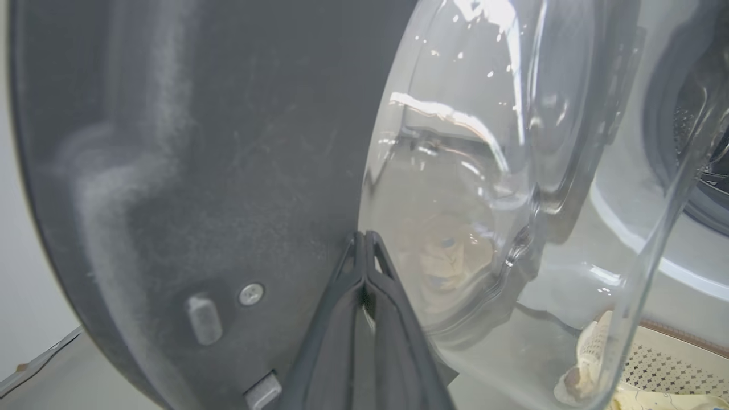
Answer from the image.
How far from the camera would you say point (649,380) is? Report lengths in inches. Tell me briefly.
Point (649,380) has a depth from the camera of 14.9 in.
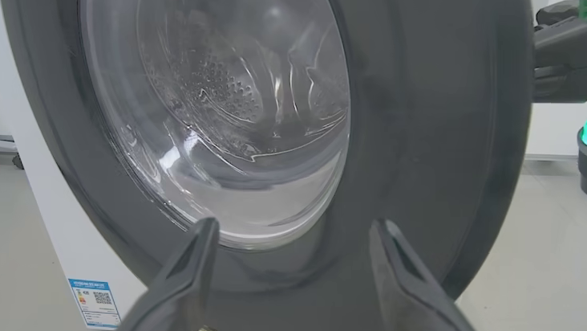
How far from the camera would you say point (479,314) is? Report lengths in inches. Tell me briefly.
Point (479,314) has a depth from the camera of 26.3 in.
